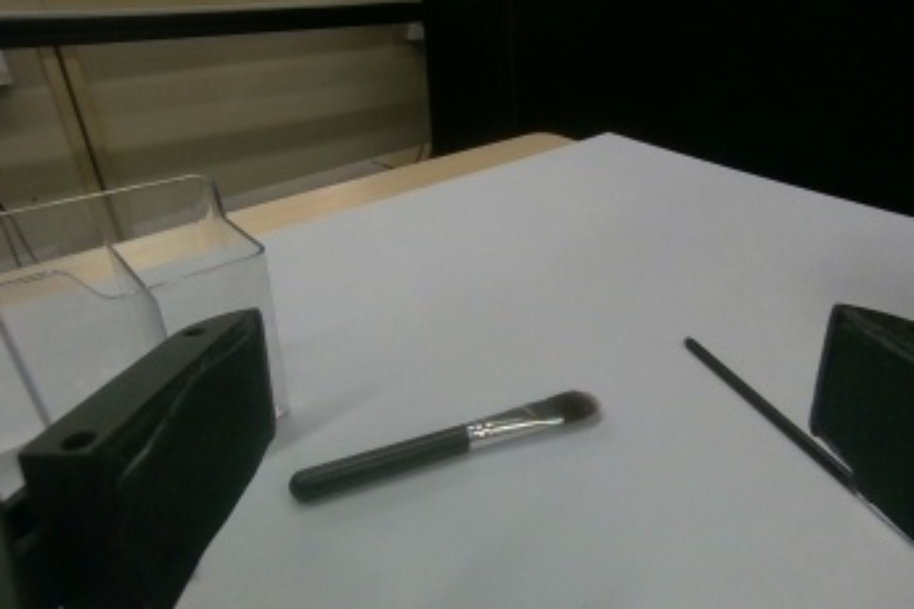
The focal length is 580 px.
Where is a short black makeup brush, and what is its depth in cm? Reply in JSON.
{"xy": [446, 443], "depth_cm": 24.7}
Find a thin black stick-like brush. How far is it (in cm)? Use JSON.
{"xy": [761, 411], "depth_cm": 28.2}
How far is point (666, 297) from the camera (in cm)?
37.2
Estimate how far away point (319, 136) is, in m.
1.664
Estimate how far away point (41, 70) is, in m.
1.126
